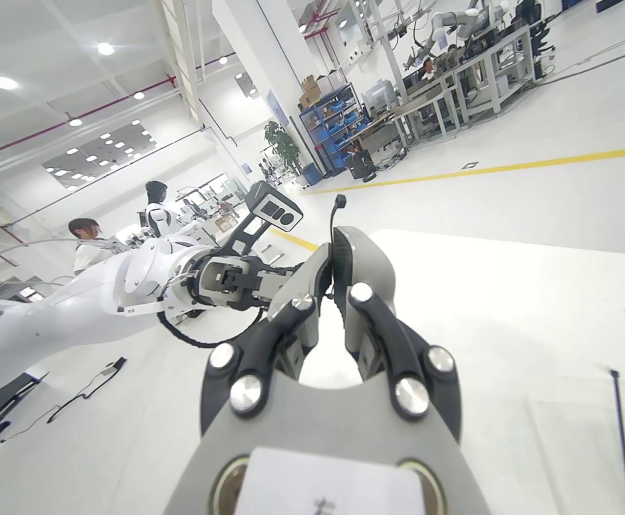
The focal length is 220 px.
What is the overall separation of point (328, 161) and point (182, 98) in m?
4.762

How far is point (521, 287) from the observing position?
1.092ft

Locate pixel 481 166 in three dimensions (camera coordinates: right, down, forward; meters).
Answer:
(1.481, -0.741, 2.146)

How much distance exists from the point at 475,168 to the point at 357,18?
10.337ft

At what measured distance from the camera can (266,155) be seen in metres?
6.149

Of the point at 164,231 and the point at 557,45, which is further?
the point at 557,45

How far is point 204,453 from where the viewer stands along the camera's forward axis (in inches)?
1.96

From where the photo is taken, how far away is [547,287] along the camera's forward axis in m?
0.313

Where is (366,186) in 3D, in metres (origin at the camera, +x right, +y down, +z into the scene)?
(0.559, -0.855, 3.419)

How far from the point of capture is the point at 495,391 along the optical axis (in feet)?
0.823

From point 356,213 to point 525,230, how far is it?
1723 millimetres

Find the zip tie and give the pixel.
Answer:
(339, 202)

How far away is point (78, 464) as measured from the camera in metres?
1.570

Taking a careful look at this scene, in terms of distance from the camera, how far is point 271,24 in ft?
12.557

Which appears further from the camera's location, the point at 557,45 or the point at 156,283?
the point at 557,45

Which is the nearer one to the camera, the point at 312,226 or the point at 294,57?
the point at 312,226

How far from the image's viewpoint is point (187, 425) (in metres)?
1.389

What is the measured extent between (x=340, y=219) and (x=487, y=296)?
8.505 ft
